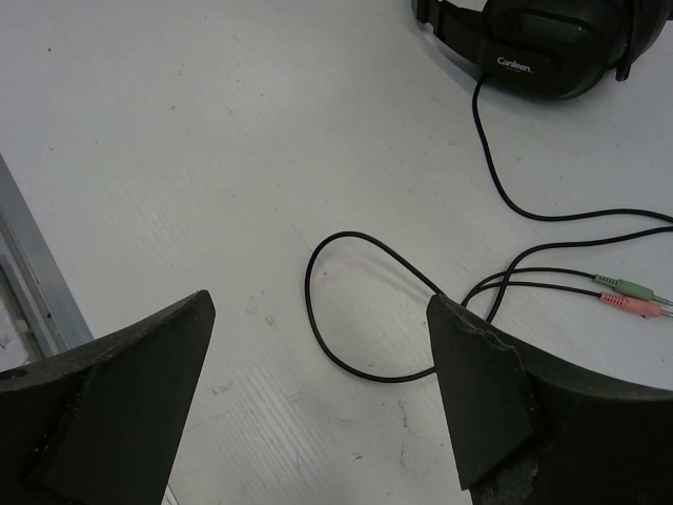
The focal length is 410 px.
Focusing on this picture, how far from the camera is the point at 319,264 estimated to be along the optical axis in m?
0.279

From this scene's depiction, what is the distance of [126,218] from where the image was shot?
0.301 m

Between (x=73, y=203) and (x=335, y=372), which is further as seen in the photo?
(x=73, y=203)

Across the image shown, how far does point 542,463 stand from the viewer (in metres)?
0.069

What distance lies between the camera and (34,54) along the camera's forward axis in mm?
353

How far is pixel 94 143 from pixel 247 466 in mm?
267

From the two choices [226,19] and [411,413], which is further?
[226,19]

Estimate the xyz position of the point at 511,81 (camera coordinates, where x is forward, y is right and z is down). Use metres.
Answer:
(0.282, 0.121, -0.122)

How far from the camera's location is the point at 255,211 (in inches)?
11.58

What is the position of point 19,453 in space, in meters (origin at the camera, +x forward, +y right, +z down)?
(0.061, -0.048, 0.029)

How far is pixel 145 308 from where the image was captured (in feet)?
0.922

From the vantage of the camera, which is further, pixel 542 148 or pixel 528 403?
pixel 542 148

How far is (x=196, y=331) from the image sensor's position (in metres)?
0.132

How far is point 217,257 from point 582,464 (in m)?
0.259

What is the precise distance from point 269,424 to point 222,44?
29.7 centimetres

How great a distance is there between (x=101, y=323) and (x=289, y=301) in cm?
13.2

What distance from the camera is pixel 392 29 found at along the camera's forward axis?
0.327m

